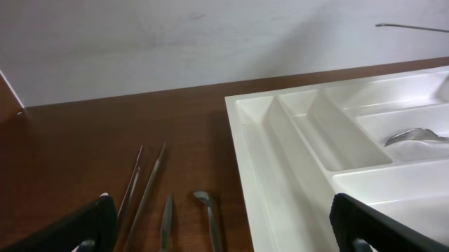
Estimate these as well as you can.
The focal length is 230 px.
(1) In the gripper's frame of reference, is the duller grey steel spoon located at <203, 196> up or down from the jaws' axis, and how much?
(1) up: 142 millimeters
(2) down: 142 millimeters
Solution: (2) down: 142 millimeters
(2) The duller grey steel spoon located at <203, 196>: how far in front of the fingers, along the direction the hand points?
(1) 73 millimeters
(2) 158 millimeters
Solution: (2) 158 millimeters
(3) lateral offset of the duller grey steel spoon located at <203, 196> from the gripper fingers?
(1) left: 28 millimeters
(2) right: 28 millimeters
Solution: (1) left: 28 millimeters
